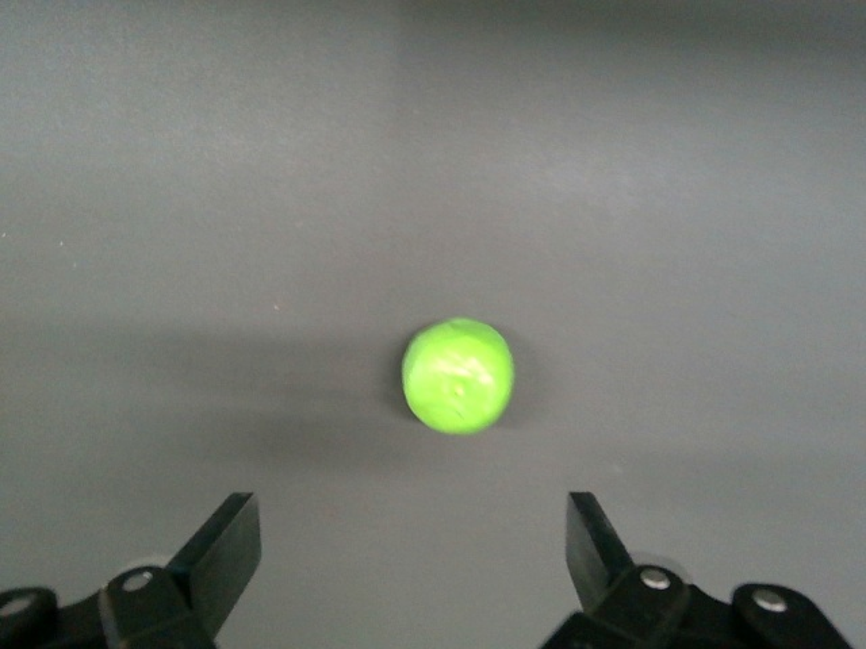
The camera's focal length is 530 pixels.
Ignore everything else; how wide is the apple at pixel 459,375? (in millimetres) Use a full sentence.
Measured across, the apple at pixel 459,375 comes to 76 millimetres.
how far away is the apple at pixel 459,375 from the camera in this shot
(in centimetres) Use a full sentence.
The depth of the apple at pixel 459,375 is 33.2 centimetres.
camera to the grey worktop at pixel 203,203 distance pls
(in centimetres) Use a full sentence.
Relative to the camera, the grey worktop at pixel 203,203 sits at a depth of 37.4 centimetres.
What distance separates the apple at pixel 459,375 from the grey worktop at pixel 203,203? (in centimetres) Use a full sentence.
As the crow flies, the apple at pixel 459,375 to the grey worktop at pixel 203,203 is 22.1 centimetres.
